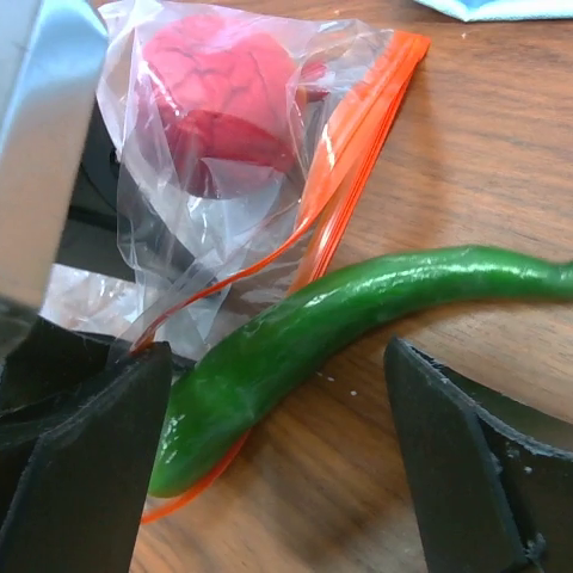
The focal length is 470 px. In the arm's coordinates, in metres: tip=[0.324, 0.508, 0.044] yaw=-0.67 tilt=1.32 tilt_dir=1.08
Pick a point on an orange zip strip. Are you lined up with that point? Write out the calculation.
Orange zip strip: pixel (361, 122)
Spot straight below the gripper: (275, 350)
Offset right in the image ≈ 0.031 m
Offset up in the image ≈ 0.083 m
Image right, in the arm's axes = (cos(yaw), sin(yaw)) = (cos(-0.67), sin(-0.67)) = (0.784, -0.621)
Image up, in the arm's axes = (-sin(yaw), cos(yaw)) = (0.621, 0.784)
Move = offset right × image right + offset up × image up = 0.031 × (0.784, -0.621) + 0.083 × (0.621, 0.784) = (0.076, 0.046) m
Goal = tip + move = (0.324, 0.508) + (0.076, 0.046) = (0.400, 0.554) m
Length of the move = √(0.076² + 0.046²) = 0.089 m
Lined up (within 0.02 m)? 0.089 ≥ 0.02, so no
